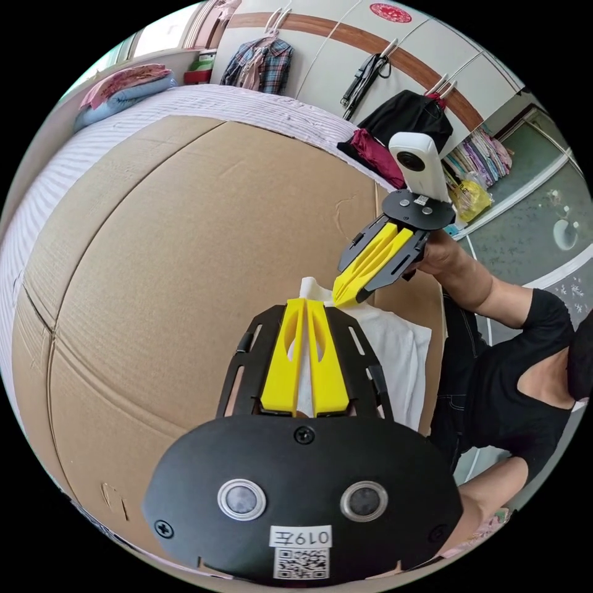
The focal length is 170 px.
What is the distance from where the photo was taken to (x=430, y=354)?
427 mm

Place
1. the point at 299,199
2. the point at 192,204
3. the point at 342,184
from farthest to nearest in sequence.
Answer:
1. the point at 342,184
2. the point at 299,199
3. the point at 192,204

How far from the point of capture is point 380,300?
1.313ft

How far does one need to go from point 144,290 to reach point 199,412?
8.80 inches

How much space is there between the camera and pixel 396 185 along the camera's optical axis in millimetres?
713

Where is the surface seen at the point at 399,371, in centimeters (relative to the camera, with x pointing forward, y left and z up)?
(31.4, -21.0, -14.8)

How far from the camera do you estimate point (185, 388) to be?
0.215 metres

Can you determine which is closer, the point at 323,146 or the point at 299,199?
the point at 299,199

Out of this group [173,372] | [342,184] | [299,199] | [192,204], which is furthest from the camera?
[342,184]

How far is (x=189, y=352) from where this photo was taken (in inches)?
9.25

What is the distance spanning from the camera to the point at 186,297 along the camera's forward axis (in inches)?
10.13

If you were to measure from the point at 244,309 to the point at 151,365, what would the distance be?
18.7cm

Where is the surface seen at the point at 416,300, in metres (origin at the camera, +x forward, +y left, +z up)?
(0.462, -0.355, 0.002)

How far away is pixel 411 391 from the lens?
31.0cm

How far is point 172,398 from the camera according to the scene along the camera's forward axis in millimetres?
202

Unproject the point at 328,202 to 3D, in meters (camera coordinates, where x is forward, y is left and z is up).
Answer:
(0.447, -0.082, 0.281)

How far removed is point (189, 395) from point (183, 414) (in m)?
0.037

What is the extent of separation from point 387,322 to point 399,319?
0.047m

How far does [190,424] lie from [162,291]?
22.3cm

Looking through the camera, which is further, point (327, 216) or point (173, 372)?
point (327, 216)

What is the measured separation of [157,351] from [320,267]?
34.7 centimetres

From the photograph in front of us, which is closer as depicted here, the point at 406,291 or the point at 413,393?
the point at 413,393

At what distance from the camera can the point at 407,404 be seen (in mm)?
301
